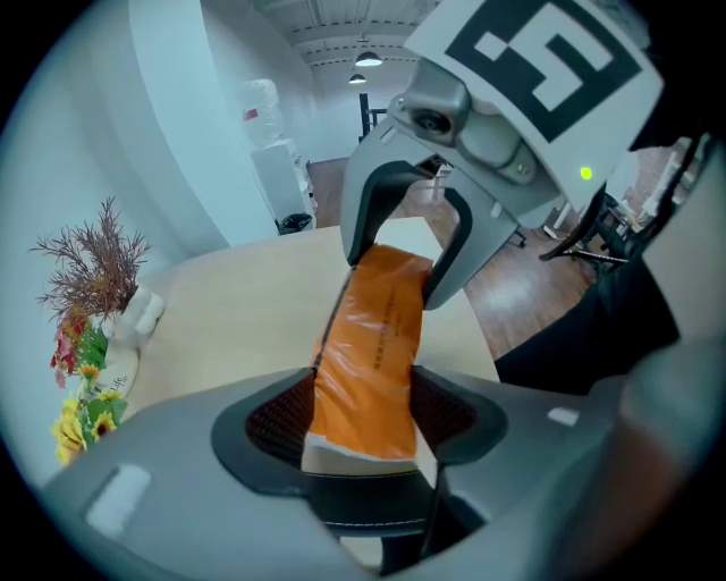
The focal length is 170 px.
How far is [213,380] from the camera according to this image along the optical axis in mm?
176

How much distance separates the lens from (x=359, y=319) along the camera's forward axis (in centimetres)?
12.1

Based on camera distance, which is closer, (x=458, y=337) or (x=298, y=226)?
(x=458, y=337)

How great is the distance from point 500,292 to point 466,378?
1.390m

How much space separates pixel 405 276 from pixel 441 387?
90mm

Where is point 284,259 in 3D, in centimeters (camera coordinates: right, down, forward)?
(-14.3, -5.2, 30.2)

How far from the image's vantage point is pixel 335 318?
0.128 meters

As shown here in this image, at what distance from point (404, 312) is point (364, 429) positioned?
0.078m

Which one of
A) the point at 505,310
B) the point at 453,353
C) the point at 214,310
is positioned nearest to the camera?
the point at 453,353

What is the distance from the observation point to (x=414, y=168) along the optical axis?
89 mm

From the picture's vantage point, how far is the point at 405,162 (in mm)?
88

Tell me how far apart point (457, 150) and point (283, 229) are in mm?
1363

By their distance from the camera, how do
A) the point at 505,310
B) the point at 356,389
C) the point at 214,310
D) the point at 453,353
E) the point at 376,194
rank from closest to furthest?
the point at 356,389
the point at 376,194
the point at 453,353
the point at 214,310
the point at 505,310

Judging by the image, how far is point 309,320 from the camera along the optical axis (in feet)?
0.750

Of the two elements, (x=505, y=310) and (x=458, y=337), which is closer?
(x=458, y=337)

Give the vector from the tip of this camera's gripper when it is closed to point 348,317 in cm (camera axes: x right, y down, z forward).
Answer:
(-1.7, -3.1, 1.6)

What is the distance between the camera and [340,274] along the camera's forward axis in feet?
0.883

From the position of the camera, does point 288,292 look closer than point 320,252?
Yes

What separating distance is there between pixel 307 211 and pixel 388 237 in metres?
1.284

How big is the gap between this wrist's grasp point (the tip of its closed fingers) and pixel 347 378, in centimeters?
2.6

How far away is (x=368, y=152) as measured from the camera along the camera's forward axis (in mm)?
96

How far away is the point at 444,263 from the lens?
0.358 feet

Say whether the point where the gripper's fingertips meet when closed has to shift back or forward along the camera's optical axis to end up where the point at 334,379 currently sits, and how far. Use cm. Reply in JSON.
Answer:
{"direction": "back", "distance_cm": 2.1}

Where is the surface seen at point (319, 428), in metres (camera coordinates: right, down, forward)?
(-0.022, 0.077, 0.076)

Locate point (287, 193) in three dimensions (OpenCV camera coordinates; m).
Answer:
(-0.552, -0.709, 1.140)

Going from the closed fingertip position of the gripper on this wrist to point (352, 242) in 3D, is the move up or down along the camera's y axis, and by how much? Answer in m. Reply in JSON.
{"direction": "up", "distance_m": 0.091}

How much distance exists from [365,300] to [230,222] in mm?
899
